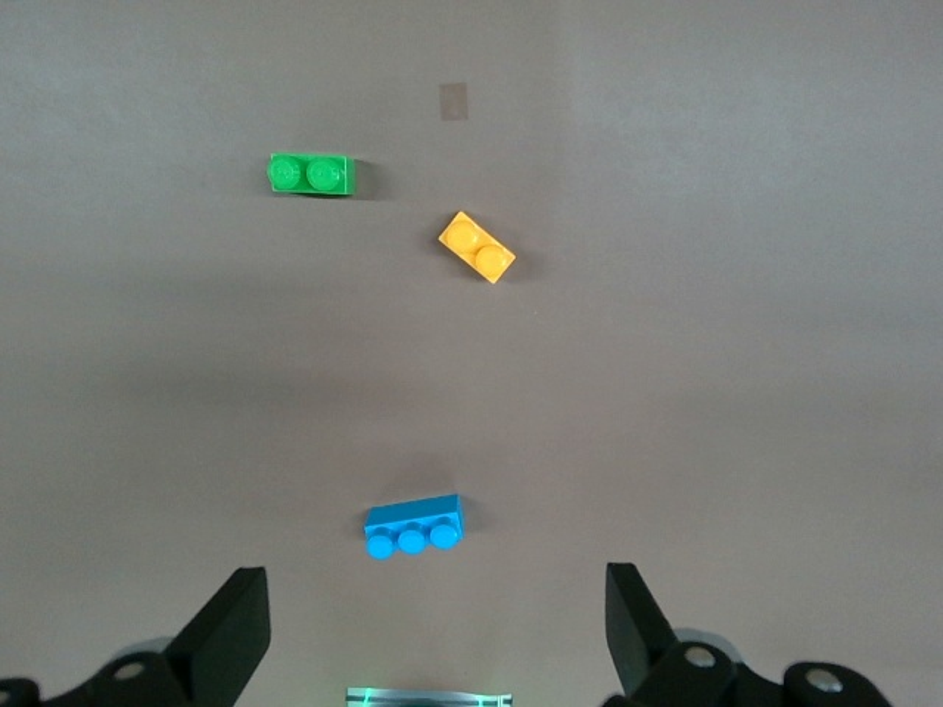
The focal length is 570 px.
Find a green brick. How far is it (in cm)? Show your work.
Pixel: (292, 173)
Edge pixels: (268, 172), (354, 176)
Apparent span = √((354 − 268)² + (176 − 172)²) = 86 px
Physical span ≈ 6.8 cm
Distance from the camera = focal length × physical span / apparent span = 570 × 6.8 / 86 = 45.1 cm
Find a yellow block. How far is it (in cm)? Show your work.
Pixel: (463, 236)
Edge pixels: (449, 225), (504, 270)
Apparent span = √((504 − 449)² + (270 − 225)²) = 71 px
Physical span ≈ 6.0 cm
Distance from the camera = focal length × physical span / apparent span = 570 × 6.0 / 71 = 48.2 cm
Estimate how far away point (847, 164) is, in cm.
51.2
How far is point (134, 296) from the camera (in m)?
0.536
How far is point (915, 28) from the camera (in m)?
0.482
